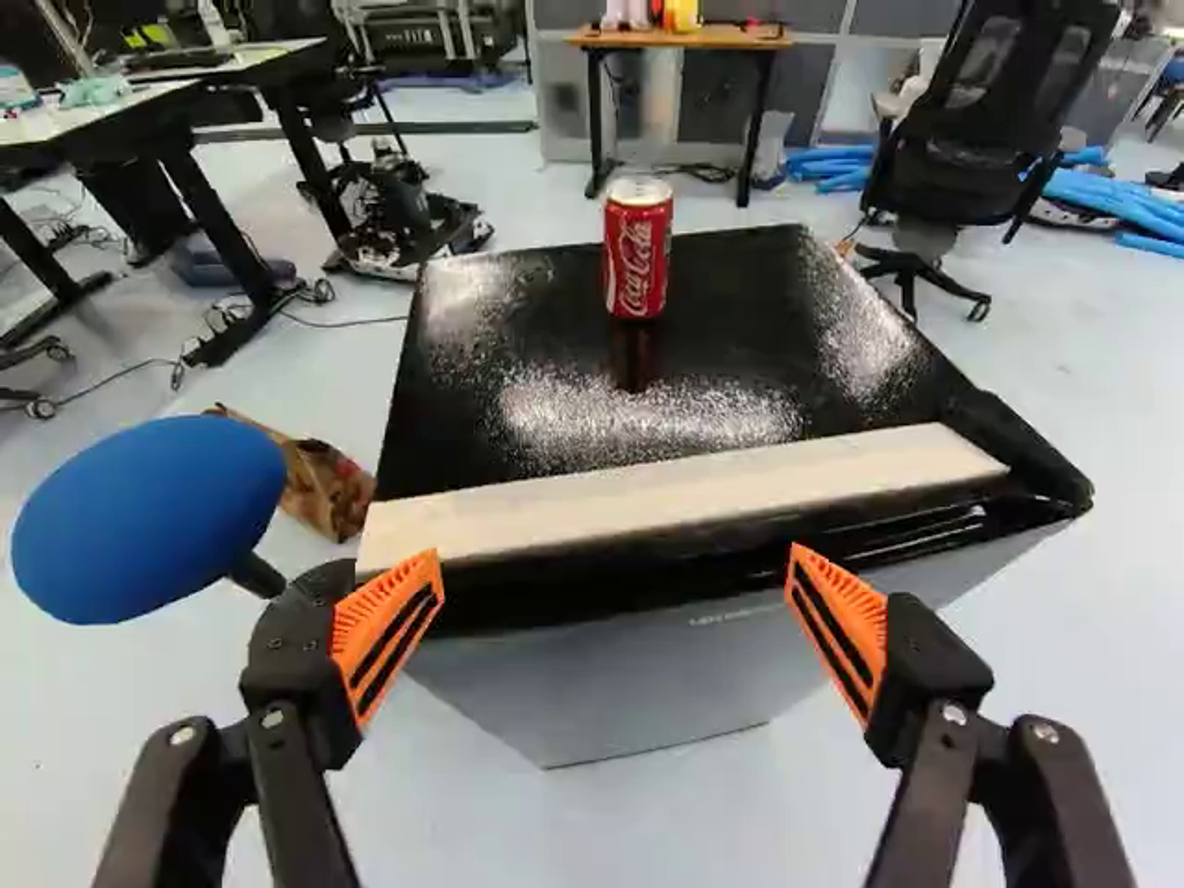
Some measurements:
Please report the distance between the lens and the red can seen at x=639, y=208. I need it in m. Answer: 0.343 meters.
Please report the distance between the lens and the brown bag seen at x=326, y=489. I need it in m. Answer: 1.024 meters.
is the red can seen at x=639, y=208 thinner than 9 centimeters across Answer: Yep.
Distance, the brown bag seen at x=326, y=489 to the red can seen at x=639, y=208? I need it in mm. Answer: 999 millimeters.
